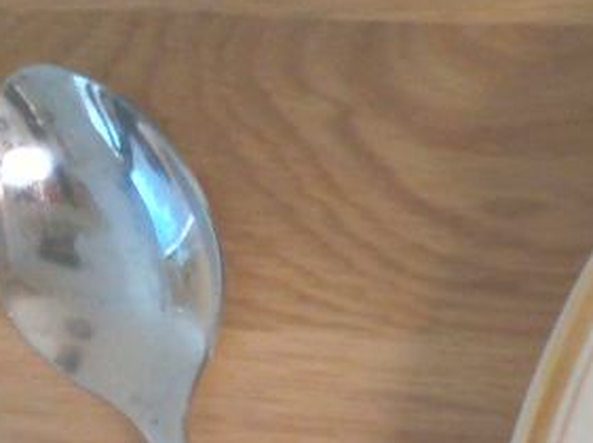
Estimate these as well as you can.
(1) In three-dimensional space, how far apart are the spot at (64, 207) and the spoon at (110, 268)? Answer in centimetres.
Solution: About 1.2 cm.
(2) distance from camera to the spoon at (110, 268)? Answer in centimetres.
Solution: About 20.2 cm.
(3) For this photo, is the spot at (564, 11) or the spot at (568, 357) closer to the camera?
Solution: The spot at (568, 357).
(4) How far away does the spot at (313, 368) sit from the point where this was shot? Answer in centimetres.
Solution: About 20.9 cm.
